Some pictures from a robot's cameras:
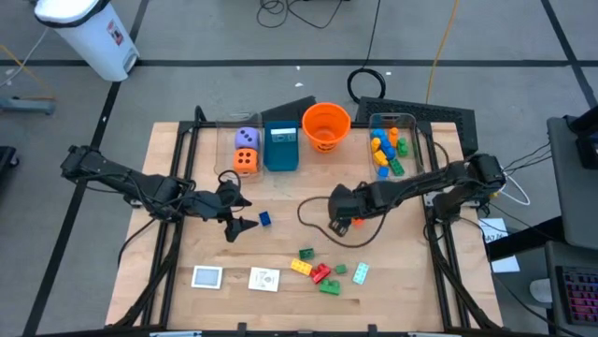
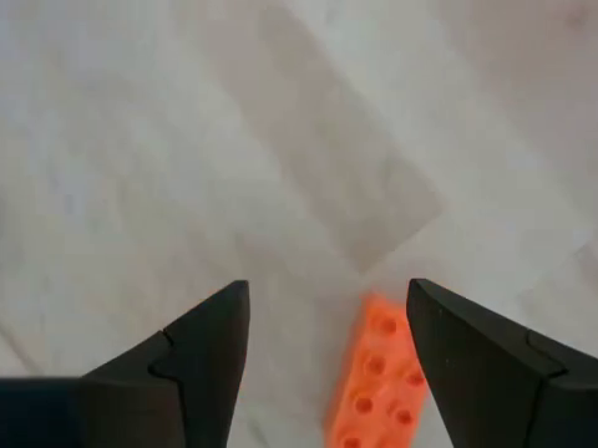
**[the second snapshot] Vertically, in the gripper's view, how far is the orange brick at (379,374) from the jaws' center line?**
down: 0.058 m

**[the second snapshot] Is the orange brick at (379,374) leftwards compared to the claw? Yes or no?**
no

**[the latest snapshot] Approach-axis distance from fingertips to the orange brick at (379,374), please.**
0.037 m

